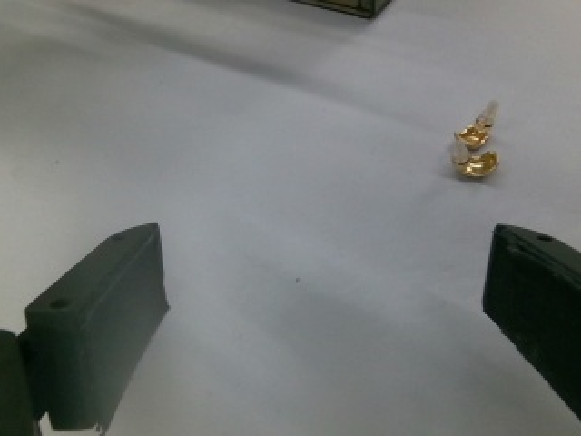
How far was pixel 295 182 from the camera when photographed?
0.152 metres

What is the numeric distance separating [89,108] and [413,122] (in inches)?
6.19

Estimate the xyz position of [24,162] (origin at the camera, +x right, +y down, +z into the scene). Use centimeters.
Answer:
(-12.6, -2.6, 18.5)

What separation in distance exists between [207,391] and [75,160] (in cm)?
12.5

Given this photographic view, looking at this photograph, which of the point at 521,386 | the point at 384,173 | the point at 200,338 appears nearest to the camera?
the point at 521,386

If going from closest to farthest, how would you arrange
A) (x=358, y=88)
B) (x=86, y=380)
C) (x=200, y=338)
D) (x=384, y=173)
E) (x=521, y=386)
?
(x=86, y=380) → (x=521, y=386) → (x=200, y=338) → (x=384, y=173) → (x=358, y=88)

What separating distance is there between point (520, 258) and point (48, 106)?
0.224 meters

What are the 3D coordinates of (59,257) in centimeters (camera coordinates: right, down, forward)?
(-9.0, 1.5, 15.2)

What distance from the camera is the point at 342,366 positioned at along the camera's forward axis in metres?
0.114

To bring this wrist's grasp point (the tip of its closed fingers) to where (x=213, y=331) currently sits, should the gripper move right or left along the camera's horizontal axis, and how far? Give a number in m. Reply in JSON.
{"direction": "left", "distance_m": 0.033}

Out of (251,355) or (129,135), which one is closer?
(251,355)

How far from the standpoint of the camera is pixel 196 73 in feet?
0.651

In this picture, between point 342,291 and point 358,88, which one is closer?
point 342,291

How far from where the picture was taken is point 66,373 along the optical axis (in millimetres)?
61

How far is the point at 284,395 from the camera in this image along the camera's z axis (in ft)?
0.369

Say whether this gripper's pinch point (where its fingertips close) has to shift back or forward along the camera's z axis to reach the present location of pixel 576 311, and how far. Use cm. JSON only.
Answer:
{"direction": "back", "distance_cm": 4.5}

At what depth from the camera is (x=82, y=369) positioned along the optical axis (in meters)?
0.061

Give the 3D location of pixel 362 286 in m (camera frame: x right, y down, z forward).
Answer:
(0.023, 0.022, 0.126)

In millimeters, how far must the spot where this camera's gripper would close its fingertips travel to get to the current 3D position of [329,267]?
21

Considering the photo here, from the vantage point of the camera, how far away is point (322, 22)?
0.668 ft

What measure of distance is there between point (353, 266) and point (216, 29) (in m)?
0.159

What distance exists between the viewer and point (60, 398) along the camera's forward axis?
6.2 centimetres

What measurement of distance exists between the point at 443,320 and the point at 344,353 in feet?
0.102

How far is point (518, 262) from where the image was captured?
0.081 m

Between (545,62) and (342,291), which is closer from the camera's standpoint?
(342,291)

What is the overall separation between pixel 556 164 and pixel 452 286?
6.1cm

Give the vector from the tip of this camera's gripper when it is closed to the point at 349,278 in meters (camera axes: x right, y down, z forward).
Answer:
(0.011, 0.011, 0.015)
